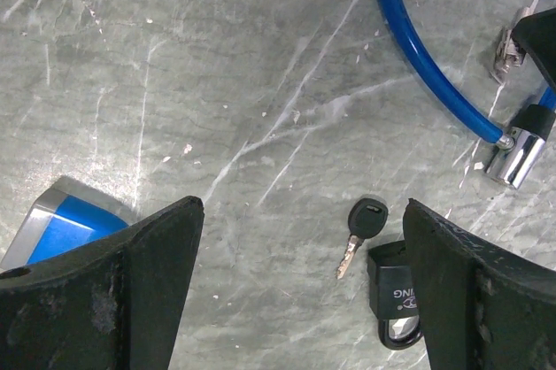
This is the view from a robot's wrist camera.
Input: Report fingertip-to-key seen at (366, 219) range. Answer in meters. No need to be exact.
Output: 0.12 m
